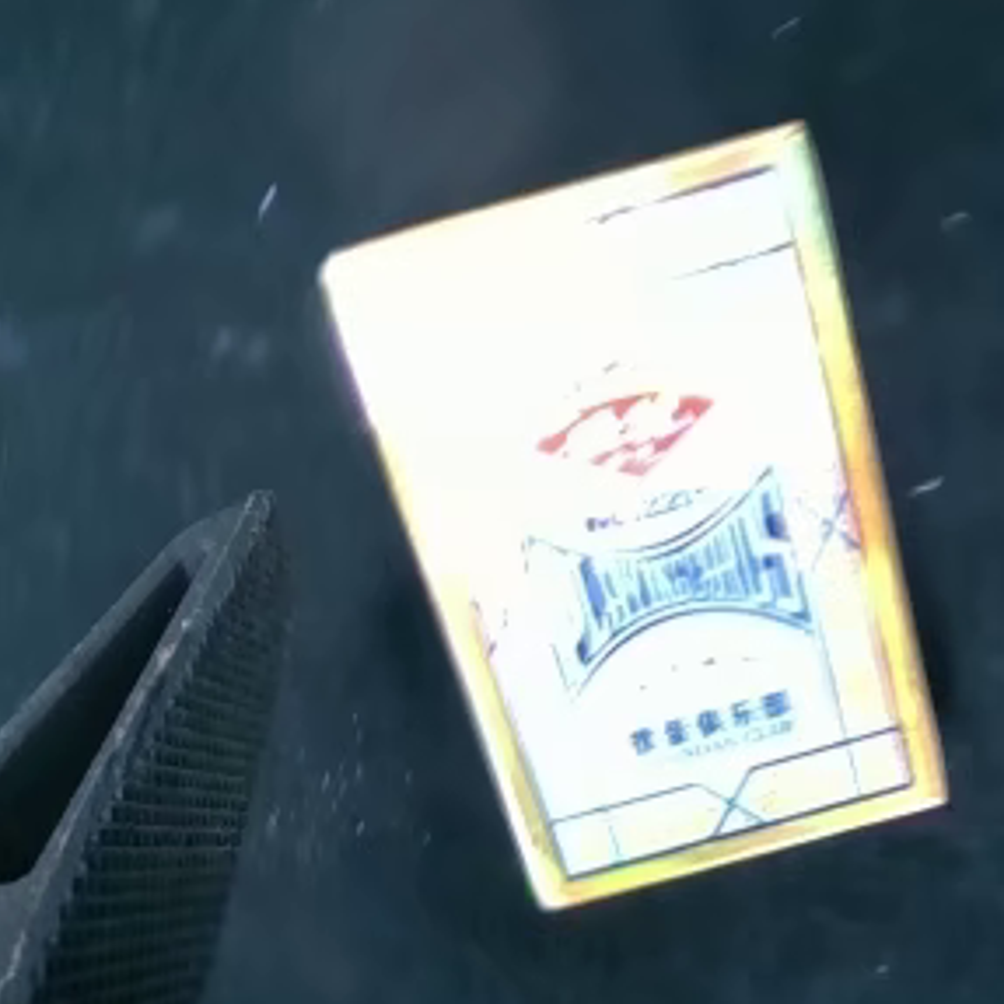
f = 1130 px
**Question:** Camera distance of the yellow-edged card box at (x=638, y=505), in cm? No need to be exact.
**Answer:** 15 cm

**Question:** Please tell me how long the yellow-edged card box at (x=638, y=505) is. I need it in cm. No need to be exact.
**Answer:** 10 cm

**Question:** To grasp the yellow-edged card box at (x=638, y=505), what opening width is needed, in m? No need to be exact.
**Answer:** 0.06 m

